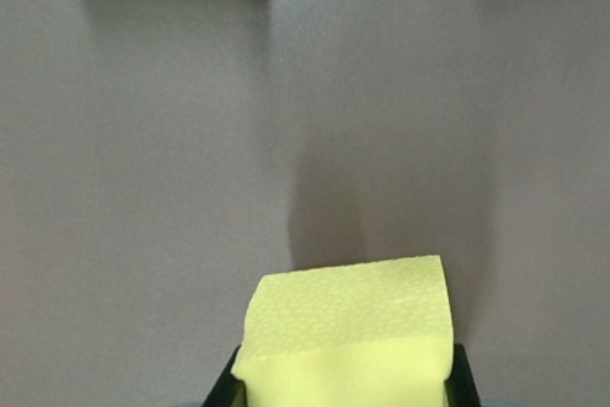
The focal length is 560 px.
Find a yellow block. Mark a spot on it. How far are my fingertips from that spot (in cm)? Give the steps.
Where the fingertips would meet: pixel (349, 371), depth ≈ 16.4 cm
Yellow block: pixel (343, 364), depth ≈ 13.2 cm
Ahead = object depth - fingertip depth = 13.2 - 16.4 = -3.2 cm
Right of the fingertips ≈ 0.1 cm
Down from the fingertips ≈ -1.3 cm
Straight-line distance = sqrt(ahead^2 + right^2 + down^2) = sqrt((-3.2)^2 + 0.1^2 + (-1.3)^2) = 3.5 cm
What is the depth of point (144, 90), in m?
0.202
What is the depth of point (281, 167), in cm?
20.7
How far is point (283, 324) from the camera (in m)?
0.149
